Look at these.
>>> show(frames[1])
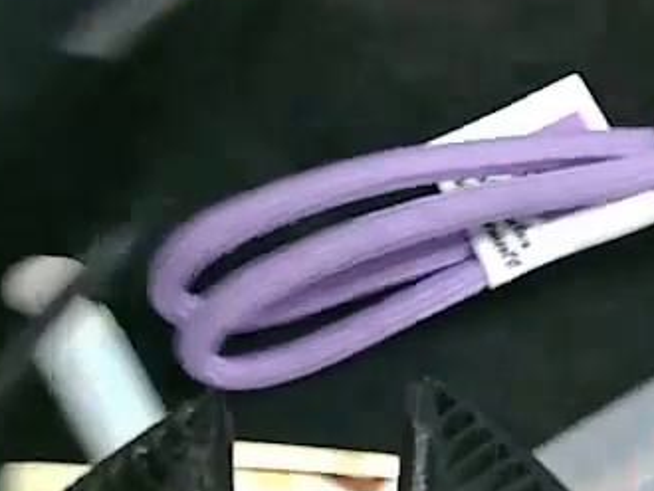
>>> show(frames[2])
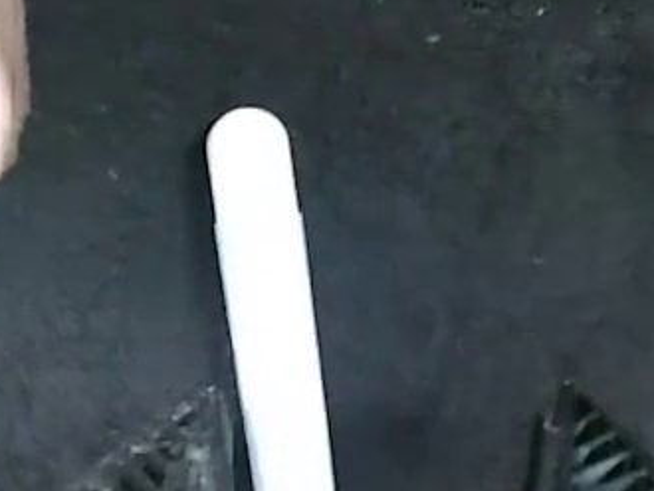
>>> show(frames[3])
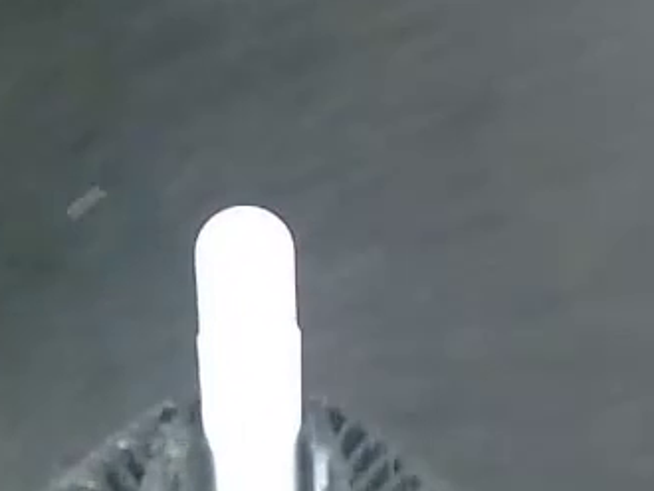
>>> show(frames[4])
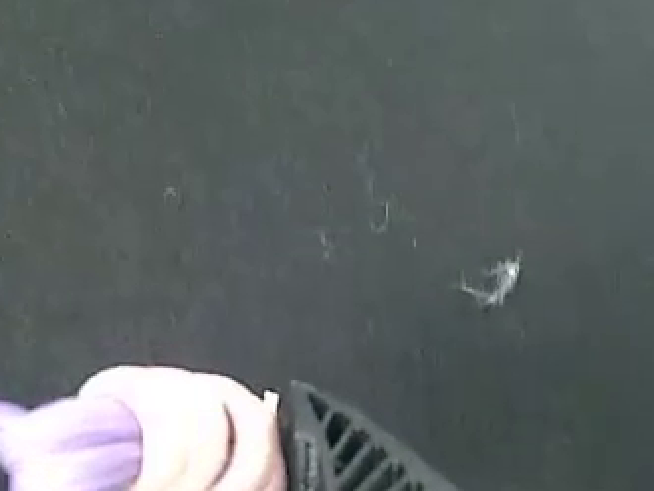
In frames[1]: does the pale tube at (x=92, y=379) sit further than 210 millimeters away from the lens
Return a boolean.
false
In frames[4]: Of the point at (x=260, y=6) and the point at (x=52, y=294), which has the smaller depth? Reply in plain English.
Comparing the point at (x=260, y=6) with the point at (x=52, y=294), the nearer to the camera is the point at (x=52, y=294).
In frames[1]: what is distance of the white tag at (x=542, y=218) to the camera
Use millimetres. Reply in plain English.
Along the camera's viewing axis, the white tag at (x=542, y=218) is 143 millimeters out.
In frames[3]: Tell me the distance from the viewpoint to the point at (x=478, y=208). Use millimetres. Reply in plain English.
Relative to the camera, the point at (x=478, y=208) sits at a depth of 284 millimeters.
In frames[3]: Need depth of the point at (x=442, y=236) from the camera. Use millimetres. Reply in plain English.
The point at (x=442, y=236) is at a depth of 280 millimeters.
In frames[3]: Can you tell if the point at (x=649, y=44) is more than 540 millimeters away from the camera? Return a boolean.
false
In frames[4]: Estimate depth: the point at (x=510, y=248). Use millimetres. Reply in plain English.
The point at (x=510, y=248) lies at roughly 312 millimeters from the camera.
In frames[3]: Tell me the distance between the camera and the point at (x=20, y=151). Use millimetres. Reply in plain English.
The estimated depth of the point at (x=20, y=151) from the camera is 250 millimeters.
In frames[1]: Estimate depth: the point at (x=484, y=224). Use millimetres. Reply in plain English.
Seen from the camera, the point at (x=484, y=224) lies at a depth of 142 millimeters.
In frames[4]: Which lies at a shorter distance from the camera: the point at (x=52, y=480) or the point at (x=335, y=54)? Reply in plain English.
Comparing the point at (x=52, y=480) and the point at (x=335, y=54), the smaller distance from the camera belongs to the point at (x=52, y=480).
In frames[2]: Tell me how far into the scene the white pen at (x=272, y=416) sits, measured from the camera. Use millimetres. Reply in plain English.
The z-distance from the camera to the white pen at (x=272, y=416) is 137 millimeters.
